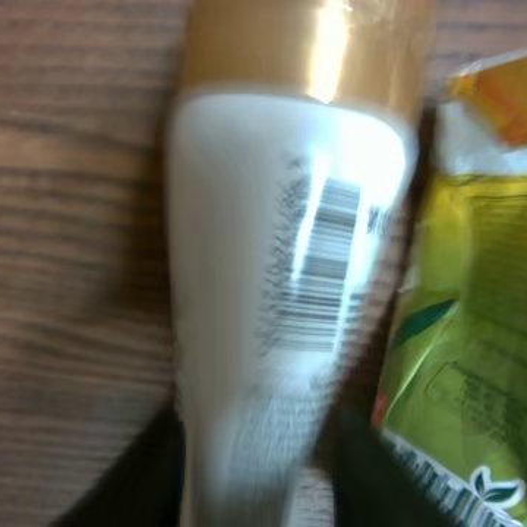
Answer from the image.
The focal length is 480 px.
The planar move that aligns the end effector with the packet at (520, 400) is 0.052m right and 0.010m up.
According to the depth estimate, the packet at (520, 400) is 0.089m from the camera.
